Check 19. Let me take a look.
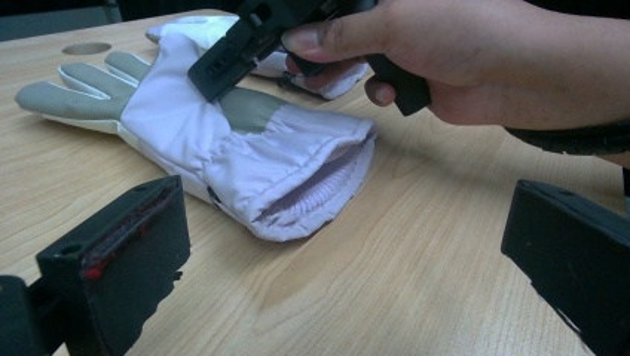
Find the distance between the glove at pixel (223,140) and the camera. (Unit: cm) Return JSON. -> {"answer_cm": 17.6}
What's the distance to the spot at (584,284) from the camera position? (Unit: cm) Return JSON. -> {"answer_cm": 6.8}
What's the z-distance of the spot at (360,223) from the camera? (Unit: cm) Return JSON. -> {"answer_cm": 17.6}
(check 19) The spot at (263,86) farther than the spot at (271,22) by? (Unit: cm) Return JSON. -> {"answer_cm": 14.7}
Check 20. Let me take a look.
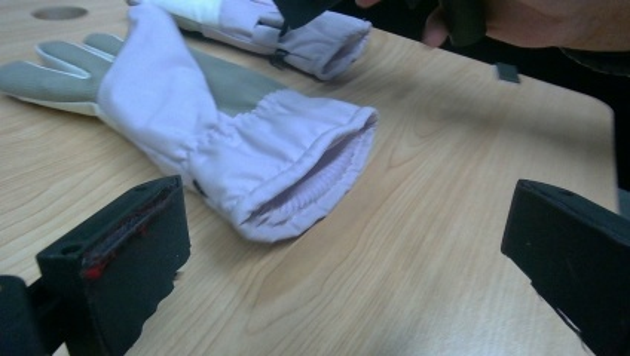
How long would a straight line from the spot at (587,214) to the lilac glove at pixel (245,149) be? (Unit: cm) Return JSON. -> {"answer_cm": 12.5}
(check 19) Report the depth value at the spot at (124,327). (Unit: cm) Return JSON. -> {"answer_cm": 6.2}
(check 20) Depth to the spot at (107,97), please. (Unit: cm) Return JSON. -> {"answer_cm": 17.7}
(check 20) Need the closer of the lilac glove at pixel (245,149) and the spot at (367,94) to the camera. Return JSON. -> {"answer": "lilac glove at pixel (245,149)"}
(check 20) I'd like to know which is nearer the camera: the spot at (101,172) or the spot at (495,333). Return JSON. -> {"answer": "spot at (495,333)"}
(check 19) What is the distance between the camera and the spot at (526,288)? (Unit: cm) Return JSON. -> {"answer_cm": 14.9}
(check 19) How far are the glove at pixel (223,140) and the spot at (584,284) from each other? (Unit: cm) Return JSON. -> {"answer_cm": 15.8}
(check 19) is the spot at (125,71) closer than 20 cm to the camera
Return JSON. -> {"answer": false}
